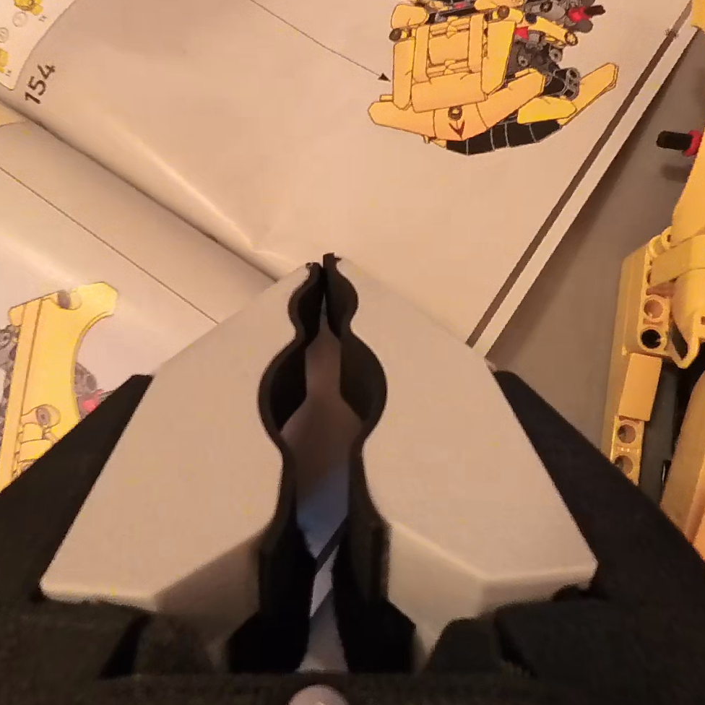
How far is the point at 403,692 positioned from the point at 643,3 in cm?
20.5

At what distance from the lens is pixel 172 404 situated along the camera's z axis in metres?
0.089

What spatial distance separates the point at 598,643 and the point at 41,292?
135 millimetres

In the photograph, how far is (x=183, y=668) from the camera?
0.190 feet

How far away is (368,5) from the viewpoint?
0.176 m

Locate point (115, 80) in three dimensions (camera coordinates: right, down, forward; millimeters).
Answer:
(-71, -81, 165)

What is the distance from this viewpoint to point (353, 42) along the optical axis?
173 mm

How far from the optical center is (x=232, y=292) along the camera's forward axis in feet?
0.476

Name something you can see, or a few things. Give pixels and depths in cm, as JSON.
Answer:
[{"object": "open instruction booklet", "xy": [239, 91], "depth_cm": 16.8}]

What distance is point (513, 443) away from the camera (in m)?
0.085

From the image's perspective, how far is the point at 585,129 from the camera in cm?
16.8

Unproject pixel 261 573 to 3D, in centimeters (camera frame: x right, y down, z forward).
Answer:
(-1.1, 2.6, 7.1)

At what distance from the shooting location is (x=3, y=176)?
145mm
